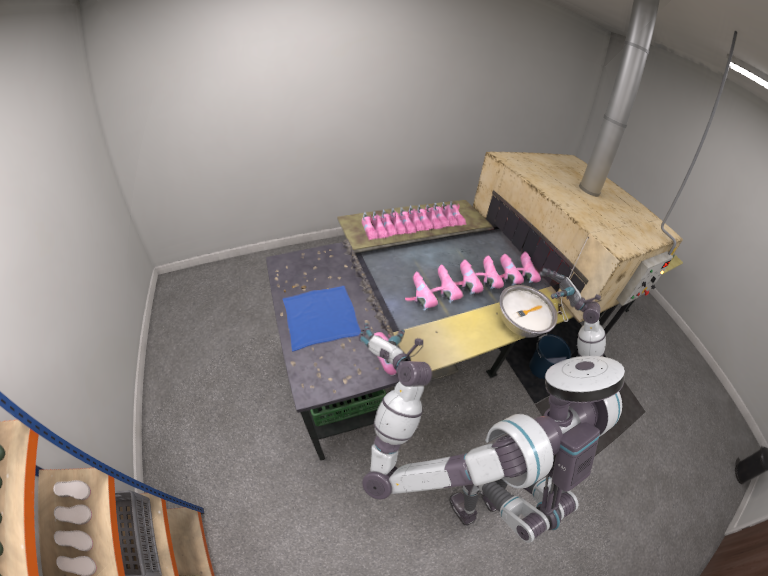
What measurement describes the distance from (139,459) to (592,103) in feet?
19.162

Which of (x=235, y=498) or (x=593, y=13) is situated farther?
(x=593, y=13)

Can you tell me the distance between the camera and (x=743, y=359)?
1.901 metres

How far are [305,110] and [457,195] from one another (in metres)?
1.961

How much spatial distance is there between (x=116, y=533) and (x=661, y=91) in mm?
5285

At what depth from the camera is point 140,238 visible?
247.2 cm

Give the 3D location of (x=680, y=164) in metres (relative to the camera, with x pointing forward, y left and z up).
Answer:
(2.343, -3.228, 1.344)

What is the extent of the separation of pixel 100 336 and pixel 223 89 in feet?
6.450

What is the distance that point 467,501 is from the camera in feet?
4.702

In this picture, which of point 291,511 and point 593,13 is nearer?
point 291,511

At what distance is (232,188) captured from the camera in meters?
2.575

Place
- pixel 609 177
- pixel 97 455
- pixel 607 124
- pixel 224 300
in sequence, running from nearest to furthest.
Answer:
pixel 97 455 < pixel 607 124 < pixel 224 300 < pixel 609 177

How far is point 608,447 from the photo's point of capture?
6.059 ft

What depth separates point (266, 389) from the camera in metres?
2.103

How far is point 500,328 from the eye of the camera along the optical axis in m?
1.532

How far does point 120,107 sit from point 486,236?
294.2 centimetres

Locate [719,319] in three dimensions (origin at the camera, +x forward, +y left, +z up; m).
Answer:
(2.208, -3.648, -0.343)

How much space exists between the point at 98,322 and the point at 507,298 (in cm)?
248.9

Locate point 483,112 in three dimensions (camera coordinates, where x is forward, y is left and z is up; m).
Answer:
(2.899, -1.012, 1.785)

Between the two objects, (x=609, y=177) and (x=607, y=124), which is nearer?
(x=607, y=124)

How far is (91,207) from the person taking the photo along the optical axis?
159.3cm

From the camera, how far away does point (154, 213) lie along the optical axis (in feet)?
7.836

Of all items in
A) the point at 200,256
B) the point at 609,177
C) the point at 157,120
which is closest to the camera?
the point at 157,120
